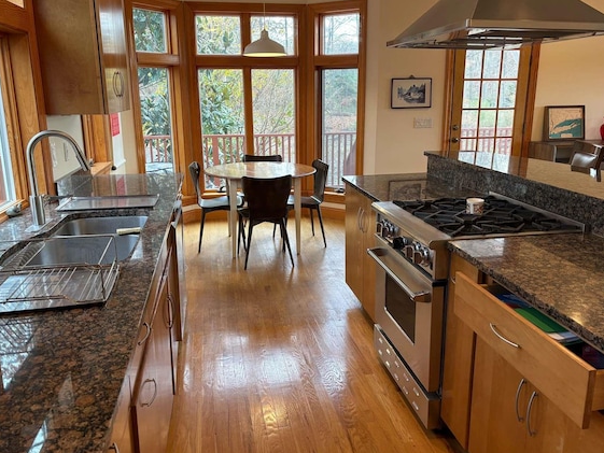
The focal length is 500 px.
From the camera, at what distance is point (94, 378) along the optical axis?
1026mm

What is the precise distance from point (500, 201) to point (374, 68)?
10.2 ft

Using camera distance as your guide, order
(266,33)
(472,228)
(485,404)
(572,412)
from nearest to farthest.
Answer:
1. (572,412)
2. (485,404)
3. (472,228)
4. (266,33)

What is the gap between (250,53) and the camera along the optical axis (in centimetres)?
425

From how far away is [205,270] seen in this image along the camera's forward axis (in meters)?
4.26

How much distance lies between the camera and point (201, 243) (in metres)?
4.99

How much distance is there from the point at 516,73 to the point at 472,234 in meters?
4.25

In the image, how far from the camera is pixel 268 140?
5971 mm

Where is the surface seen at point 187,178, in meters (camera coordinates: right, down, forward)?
(-1.33, -0.57, 5.86)

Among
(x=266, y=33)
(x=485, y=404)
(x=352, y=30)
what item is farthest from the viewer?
(x=352, y=30)

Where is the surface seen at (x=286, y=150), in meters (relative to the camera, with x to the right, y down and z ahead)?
(-0.18, -0.93, 6.04)

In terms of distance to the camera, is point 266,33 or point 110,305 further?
point 266,33

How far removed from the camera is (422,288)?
6.77 ft

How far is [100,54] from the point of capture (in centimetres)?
285

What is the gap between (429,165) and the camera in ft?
11.6

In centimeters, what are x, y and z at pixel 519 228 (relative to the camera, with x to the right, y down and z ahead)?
(88, 1, 201)

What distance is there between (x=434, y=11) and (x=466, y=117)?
3.23 m

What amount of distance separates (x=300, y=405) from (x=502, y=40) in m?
2.11

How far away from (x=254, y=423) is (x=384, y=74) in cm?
401

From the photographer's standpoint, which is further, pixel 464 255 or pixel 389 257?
pixel 389 257

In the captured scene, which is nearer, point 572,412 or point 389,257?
point 572,412

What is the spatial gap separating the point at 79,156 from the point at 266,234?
3.44 meters

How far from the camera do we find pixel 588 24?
2073 millimetres
